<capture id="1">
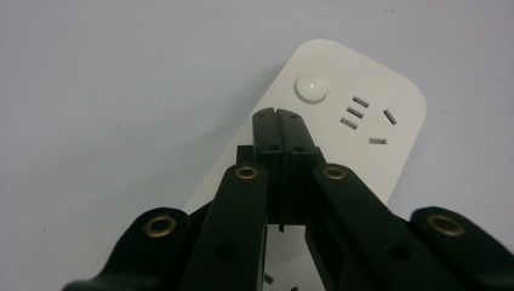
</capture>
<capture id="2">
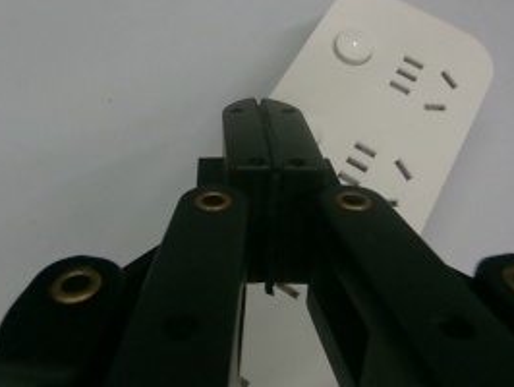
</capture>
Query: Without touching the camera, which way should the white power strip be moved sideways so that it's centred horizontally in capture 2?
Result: left
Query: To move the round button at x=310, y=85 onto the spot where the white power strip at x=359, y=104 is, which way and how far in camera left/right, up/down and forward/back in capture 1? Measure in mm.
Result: right: 22, then down: 9, then back: 1
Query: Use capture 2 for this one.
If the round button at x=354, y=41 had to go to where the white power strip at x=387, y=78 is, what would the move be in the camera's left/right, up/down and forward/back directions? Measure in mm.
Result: right: 11, then down: 15, then back: 4
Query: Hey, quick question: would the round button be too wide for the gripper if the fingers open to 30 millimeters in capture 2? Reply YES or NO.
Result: NO
